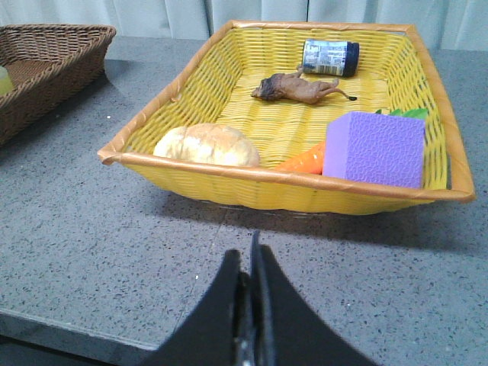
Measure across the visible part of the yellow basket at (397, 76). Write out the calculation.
Physical span ≈ 29.7 cm
Edge pixels: (137, 113), (455, 121)
Apparent span = √((455 - 137)² + (121 - 113)²) = 318 px
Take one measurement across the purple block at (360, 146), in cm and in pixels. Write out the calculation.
Physical span ≈ 7.9 cm
Edge pixels: (326, 142), (422, 154)
Apparent span = √((422 - 326)² + (154 - 142)²) = 97 px
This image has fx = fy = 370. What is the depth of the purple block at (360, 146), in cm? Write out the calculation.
Depth = focal length · physical span / apparent span = 370 · 7.9 / 97 = 30.1 cm
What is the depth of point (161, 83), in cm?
60.4
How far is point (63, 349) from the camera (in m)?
0.28
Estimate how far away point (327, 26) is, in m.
0.56
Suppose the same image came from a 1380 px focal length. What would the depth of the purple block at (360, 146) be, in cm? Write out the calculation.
Depth = focal length · physical span / apparent span = 1380 · 7.9 / 97 = 112.4 cm
